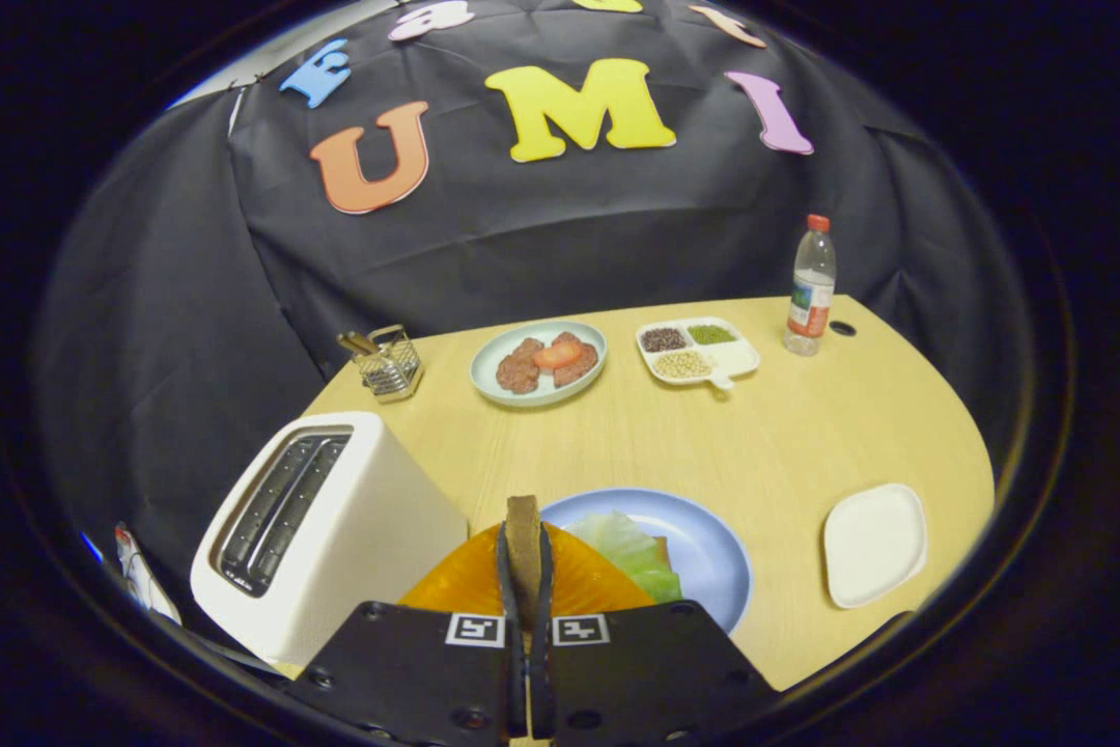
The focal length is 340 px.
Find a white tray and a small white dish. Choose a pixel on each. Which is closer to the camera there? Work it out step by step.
White tray: pixel (731, 356), depth ≈ 39.9 cm
Small white dish: pixel (542, 330), depth ≈ 54.5 cm
Compare the depths: 39.9 < 54.5
Closer to the camera: white tray
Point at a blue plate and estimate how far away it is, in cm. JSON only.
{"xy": [708, 556], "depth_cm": 19.2}
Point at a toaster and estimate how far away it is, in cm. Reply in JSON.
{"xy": [335, 525], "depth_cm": 12.1}
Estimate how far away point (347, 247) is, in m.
0.645
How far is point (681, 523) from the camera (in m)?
0.221
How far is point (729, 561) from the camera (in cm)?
17.7
